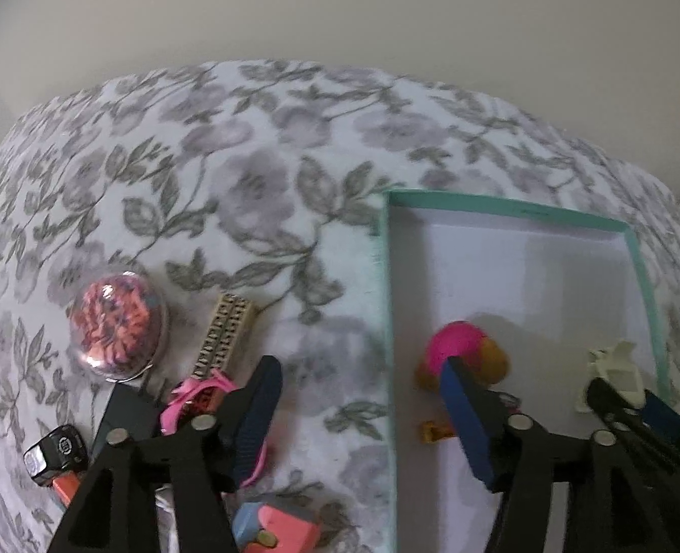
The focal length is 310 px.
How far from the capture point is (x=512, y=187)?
22.0 cm

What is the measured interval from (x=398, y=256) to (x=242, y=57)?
32.5cm

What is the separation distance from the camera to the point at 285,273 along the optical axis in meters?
0.185

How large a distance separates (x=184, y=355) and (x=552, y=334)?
23.3cm

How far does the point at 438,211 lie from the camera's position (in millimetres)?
189

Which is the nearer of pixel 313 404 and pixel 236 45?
pixel 313 404

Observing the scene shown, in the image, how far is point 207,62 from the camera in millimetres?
293

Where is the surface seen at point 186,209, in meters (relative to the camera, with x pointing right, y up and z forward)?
(-0.113, 0.049, 0.203)

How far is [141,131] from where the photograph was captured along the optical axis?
242 mm

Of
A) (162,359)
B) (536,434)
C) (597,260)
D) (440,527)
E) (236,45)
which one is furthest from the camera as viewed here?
(236,45)

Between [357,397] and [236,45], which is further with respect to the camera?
[236,45]

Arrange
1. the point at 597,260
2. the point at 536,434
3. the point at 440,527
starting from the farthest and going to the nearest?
1. the point at 597,260
2. the point at 440,527
3. the point at 536,434

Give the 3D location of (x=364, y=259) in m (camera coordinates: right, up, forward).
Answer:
(0.015, 0.010, 0.190)

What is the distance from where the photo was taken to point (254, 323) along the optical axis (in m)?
0.172

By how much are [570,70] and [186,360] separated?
458 mm

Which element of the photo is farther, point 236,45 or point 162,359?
point 236,45

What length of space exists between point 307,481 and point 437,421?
0.249 ft

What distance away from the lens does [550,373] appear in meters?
0.158

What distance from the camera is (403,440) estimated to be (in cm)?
14.5

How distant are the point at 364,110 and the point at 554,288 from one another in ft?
0.704

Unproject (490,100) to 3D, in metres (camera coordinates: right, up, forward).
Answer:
(0.162, 0.194, 0.270)

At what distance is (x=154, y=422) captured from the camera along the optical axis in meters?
0.123

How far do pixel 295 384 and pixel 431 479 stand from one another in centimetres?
9.2
